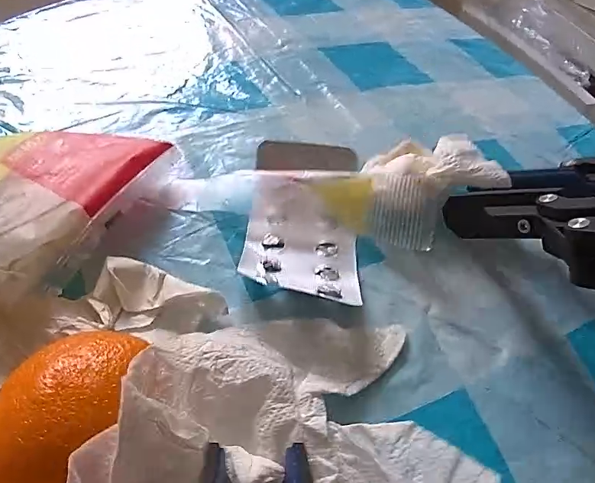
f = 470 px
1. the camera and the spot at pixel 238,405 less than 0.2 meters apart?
Yep
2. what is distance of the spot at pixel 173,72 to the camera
0.265 meters
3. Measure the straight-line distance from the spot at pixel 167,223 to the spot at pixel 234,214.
0.027 meters
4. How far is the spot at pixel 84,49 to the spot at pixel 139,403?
0.277 meters
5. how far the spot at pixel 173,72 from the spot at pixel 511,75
0.234 meters
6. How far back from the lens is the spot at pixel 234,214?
0.193 meters
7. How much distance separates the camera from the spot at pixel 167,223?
0.187 meters
